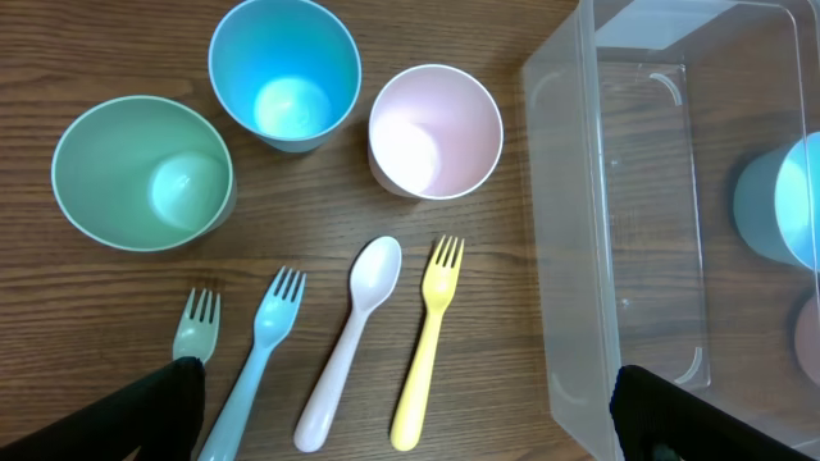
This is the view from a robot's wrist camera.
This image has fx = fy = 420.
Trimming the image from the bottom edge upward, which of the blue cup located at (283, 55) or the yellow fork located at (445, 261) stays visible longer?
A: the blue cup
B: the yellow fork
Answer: A: the blue cup
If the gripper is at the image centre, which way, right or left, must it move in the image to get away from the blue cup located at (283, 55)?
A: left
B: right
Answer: B: right
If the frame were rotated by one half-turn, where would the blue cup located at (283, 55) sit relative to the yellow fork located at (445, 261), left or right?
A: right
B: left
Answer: A: right
